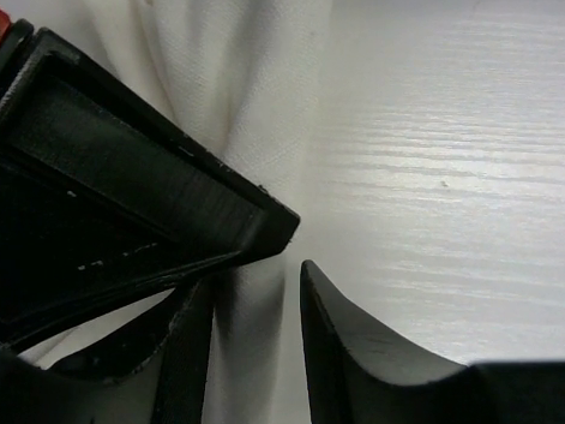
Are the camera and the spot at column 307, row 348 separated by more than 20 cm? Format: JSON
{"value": false}
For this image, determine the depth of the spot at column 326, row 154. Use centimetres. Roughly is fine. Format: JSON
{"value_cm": 16}
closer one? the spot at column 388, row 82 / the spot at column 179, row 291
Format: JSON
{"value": "spot at column 179, row 291"}
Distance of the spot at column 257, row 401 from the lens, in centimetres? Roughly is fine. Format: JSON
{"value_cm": 16}
